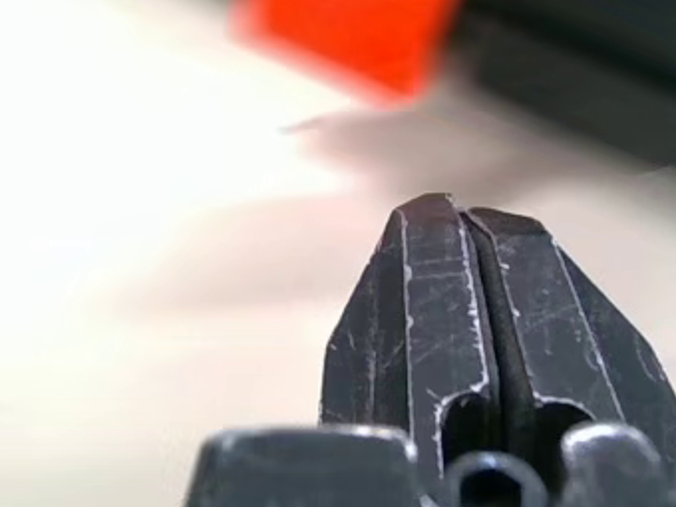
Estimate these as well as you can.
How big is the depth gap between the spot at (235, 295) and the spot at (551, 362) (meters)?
0.061
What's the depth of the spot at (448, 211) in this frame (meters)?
0.084
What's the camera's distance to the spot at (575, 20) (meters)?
0.112
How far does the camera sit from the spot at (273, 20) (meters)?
0.112
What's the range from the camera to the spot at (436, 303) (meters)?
0.070
